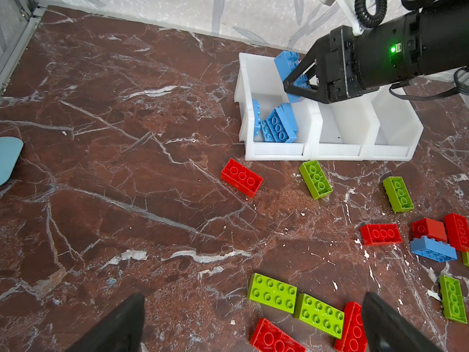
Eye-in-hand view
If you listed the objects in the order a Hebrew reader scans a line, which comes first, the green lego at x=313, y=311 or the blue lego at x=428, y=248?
The blue lego.

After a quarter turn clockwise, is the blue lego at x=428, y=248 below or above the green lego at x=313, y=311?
Below.

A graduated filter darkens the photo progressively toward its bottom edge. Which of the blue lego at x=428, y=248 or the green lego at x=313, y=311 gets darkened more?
The green lego.

